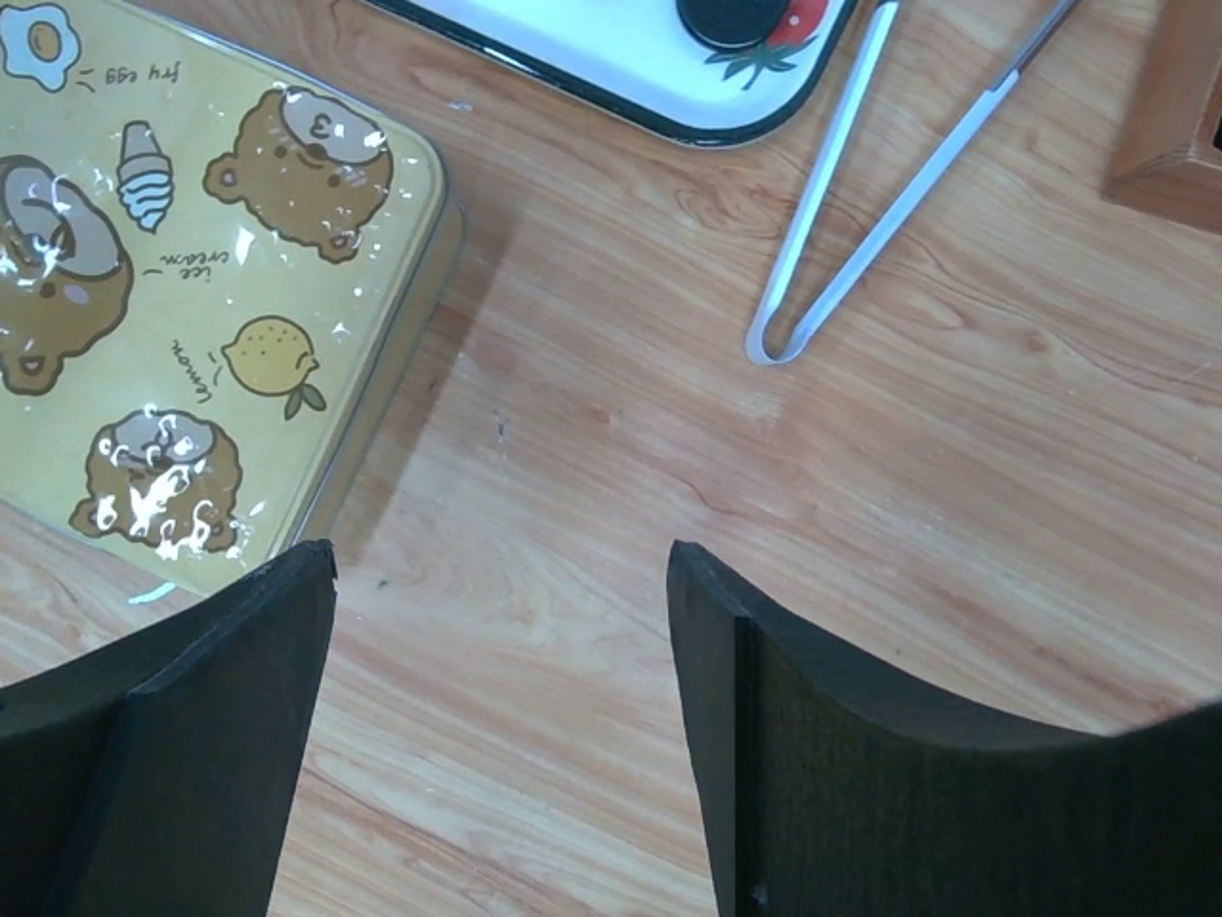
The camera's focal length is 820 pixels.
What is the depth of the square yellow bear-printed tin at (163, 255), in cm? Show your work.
True size ≈ 18.2 cm
Edge pixels: (42, 517), (257, 55)
Size in pixels = sqrt((257 - 42)^2 + (517 - 55)^2) = 510 px
Depth = focal length * true size / size in pixels = 820 * 18.2 / 510 = 29.3 cm
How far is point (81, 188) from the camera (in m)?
0.291
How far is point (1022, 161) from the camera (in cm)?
33.7
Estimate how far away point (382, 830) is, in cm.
35.0
